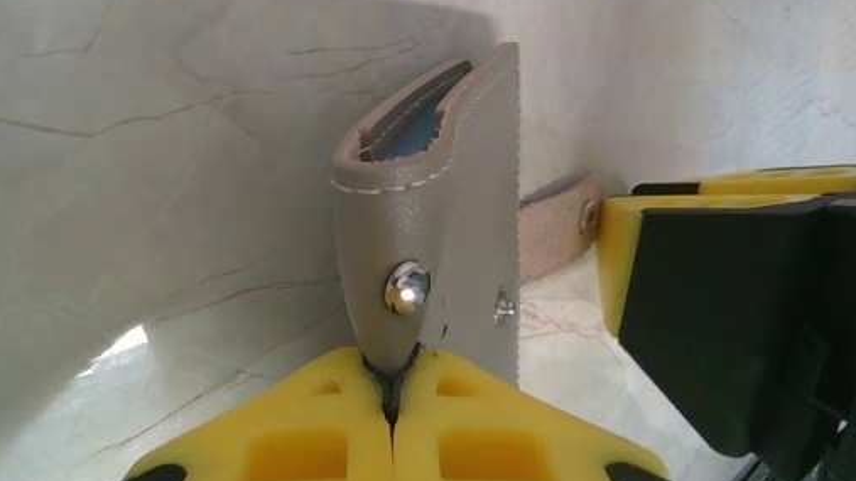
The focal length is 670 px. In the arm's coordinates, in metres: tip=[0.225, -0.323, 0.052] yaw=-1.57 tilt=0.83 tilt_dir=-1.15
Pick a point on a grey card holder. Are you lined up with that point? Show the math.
Grey card holder: at (433, 183)
Going straight down, the gripper lands at: (252, 321)
Error right in the image ≈ 0.000 m
Error up in the image ≈ 0.031 m
Image right, in the arm's axes = (cos(yaw), sin(yaw)) = (cos(-1.57), sin(-1.57)) = (0.001, -1.000)
Image up, in the arm's axes = (-sin(yaw), cos(yaw)) = (1.000, 0.001)
Move = error right × image right + error up × image up = 0.000 × (0.001, -1.000) + 0.031 × (1.000, 0.001) = (0.031, 0.000) m
Goal = tip + move = (0.225, -0.323) + (0.031, 0.000) = (0.256, -0.323) m
Length of the move = √(0.031² + 0.000²) = 0.031 m
Lined up (within 0.02 m)? 0.031 ≥ 0.02, so no
